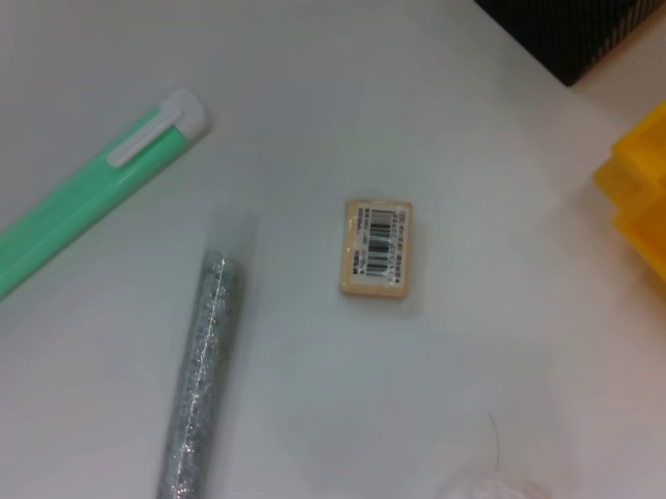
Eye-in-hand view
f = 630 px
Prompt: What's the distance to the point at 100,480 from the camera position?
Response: Approximately 20.7 centimeters

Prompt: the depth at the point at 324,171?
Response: Approximately 22.5 centimeters

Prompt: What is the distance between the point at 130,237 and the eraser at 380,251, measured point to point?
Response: Approximately 8.8 centimeters

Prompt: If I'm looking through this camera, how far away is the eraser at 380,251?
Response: Approximately 20.8 centimeters

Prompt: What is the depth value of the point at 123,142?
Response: Approximately 22.3 centimeters

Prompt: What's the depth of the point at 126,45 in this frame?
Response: Approximately 23.7 centimeters

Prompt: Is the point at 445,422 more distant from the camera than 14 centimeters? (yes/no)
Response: Yes

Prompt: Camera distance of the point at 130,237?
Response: Approximately 22.2 centimeters

